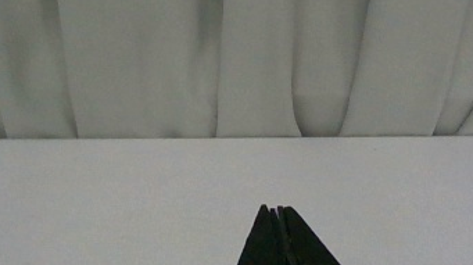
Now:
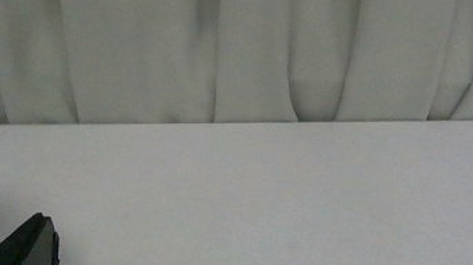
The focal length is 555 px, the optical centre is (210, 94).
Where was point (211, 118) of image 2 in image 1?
[213, 133]
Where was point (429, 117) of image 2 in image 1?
[435, 132]
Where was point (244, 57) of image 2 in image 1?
[247, 72]
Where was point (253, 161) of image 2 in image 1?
[255, 178]
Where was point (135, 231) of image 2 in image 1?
[134, 252]
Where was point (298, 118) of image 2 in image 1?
[302, 133]
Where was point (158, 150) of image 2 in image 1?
[159, 166]
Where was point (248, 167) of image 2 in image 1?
[251, 184]
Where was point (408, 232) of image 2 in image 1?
[415, 253]
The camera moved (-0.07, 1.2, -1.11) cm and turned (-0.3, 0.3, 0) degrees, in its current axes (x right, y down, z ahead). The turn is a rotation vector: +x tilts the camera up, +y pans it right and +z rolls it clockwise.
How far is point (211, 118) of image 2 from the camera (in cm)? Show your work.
Same point in image 1: (213, 133)
Lens distortion: small
Without the rotation = (213, 133) rotated by (0.3, -0.3, 0) degrees = (210, 130)
Parallax in y = 130 - 118 = 12 px
Pixels from centre = 130 - 94 = 36 px
Depth = (focal length * move down - pixels from centre * move ahead) / parallax = (555 * 1.2 - 36 * (-1.11)) / 12 = (666 - (-39.96)) / 12 = 705.96 / 12 = 58.8 cm
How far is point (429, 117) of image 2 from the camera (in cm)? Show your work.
Same point in image 1: (435, 132)
Lens distortion: small
Without the rotation = (435, 132) rotated by (0.3, -0.3, 0) degrees = (432, 129)
Parallax in y = 129 - 117 = 12 px
Pixels from centre = 129 - 94 = 35 px
Depth = (focal length * move down - pixels from centre * move ahead) / parallax = (555 * 1.2 - 35 * (-1.11)) / 12 = (666 - (-38.85)) / 12 = 704.85 / 12 = 58.7 cm
